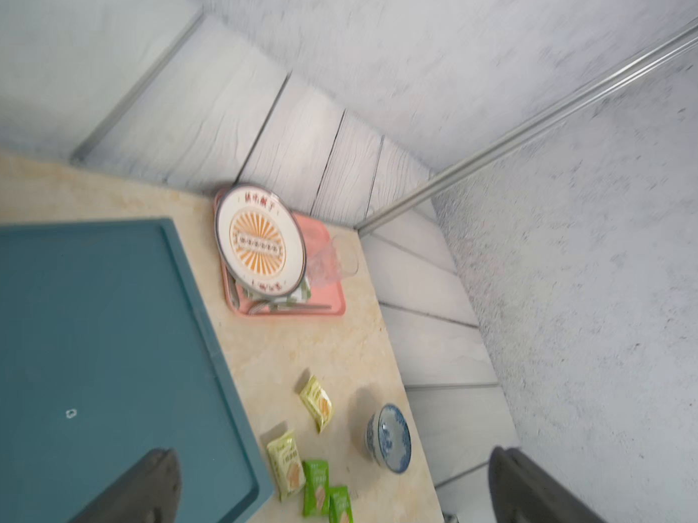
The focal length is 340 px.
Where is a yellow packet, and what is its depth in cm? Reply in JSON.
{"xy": [318, 403], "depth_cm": 58.6}
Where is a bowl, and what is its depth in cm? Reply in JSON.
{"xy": [388, 430], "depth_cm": 67.1}
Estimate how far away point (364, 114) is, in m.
0.59
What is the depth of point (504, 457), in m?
0.09
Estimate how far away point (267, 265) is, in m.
0.60
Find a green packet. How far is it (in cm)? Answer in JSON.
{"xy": [314, 467], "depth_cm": 52.8}
